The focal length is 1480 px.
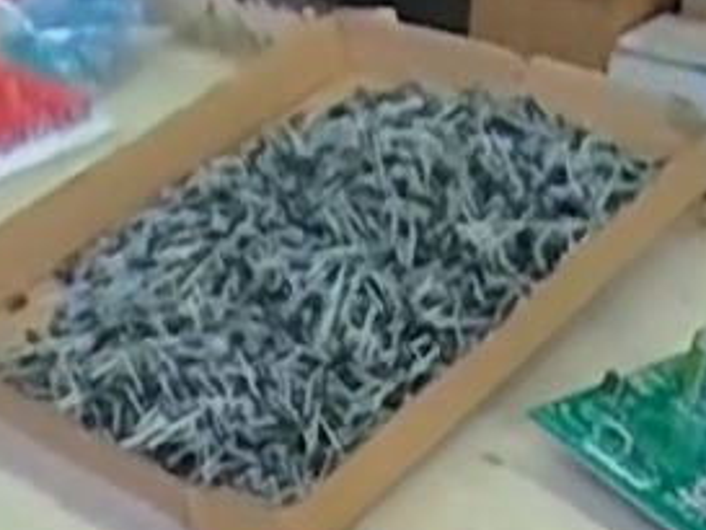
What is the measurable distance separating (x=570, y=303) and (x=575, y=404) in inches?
2.79

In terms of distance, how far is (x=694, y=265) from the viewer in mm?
716

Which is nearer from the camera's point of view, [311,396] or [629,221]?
[311,396]

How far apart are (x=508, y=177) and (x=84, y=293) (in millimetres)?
200

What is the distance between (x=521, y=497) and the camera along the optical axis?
0.55m

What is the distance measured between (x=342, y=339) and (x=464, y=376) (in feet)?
0.19

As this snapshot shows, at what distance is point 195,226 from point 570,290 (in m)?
0.17

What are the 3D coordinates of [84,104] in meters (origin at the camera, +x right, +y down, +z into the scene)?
(-0.162, -0.097, 0.888)

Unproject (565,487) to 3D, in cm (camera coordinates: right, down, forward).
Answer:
(7.8, 8.2, 55.0)

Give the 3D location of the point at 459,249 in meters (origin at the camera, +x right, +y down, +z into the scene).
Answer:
(0.045, -0.007, 0.640)

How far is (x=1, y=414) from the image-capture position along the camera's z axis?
2.014 feet

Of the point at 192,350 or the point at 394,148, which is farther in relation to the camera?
the point at 394,148

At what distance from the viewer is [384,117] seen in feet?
2.42

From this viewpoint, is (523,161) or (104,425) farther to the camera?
(523,161)

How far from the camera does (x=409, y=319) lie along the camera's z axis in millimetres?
611

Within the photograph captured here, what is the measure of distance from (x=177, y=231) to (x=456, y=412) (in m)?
0.17

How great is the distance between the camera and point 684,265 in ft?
2.35

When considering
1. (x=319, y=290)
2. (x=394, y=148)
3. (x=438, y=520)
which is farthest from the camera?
(x=394, y=148)

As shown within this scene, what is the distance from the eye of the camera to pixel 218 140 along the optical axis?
765 millimetres

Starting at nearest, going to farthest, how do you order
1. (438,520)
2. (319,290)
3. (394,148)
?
(438,520), (319,290), (394,148)

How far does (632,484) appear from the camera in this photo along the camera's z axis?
1.756 feet

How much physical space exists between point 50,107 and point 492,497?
428 mm

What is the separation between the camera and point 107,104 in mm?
900
